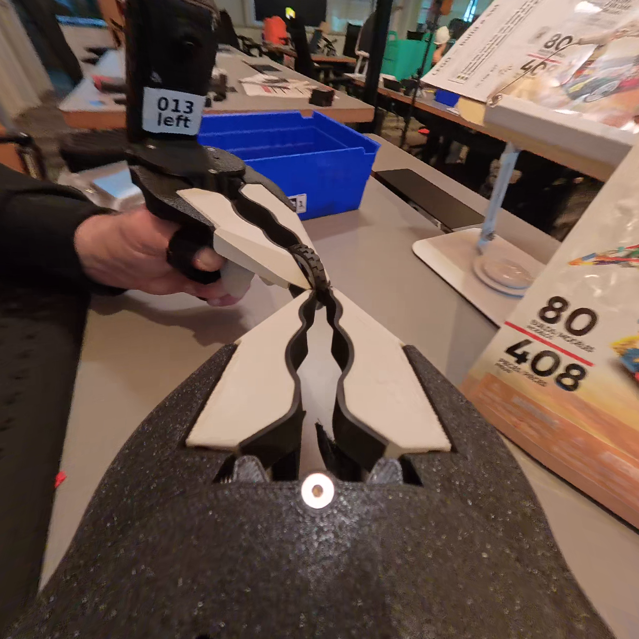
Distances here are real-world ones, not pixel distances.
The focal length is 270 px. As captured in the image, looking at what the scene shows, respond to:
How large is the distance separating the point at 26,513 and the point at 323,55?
4.948 meters

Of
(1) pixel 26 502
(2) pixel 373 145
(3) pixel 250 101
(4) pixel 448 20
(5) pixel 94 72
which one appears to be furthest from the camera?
(4) pixel 448 20

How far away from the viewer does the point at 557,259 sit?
0.623 ft

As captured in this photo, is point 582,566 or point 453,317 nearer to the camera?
point 582,566

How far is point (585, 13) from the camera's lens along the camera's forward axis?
0.860 ft

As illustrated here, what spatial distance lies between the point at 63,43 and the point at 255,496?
8.716 ft

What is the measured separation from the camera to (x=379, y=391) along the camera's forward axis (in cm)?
7.7

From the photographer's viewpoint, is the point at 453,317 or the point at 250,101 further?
the point at 250,101

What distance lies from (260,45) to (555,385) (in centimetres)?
585.4

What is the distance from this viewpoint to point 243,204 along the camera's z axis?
0.607ft

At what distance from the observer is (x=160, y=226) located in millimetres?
184

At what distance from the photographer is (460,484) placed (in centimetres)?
5.6

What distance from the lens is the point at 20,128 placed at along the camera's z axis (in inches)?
110.09

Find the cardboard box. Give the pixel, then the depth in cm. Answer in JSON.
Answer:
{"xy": [560, 380], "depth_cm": 19.2}

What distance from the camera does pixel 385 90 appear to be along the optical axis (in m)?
2.145

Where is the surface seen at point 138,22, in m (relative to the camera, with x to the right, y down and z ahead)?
(-0.093, -0.152, 0.138)

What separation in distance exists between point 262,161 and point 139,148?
0.185m

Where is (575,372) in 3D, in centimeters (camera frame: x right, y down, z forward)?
(18.0, 3.7, 18.8)
